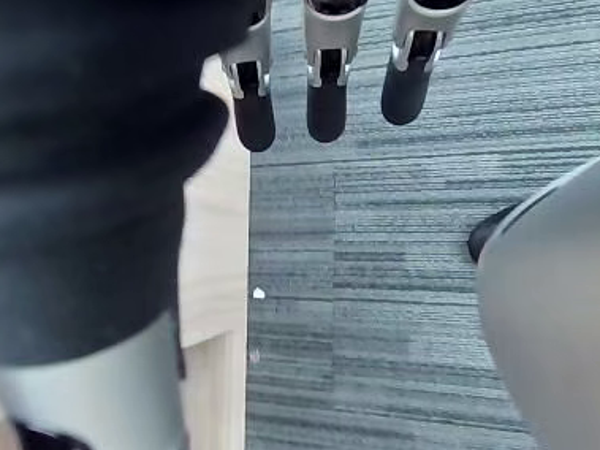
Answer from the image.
> Distance of the spot at x=46, y=152 from the lens (mm)?
43 millimeters
> Find the distance between the spot at x=306, y=441 and the camera. (in mm)
611 millimeters
> What's the distance to the spot at x=371, y=200 from the camera position (mm)?
608 millimeters
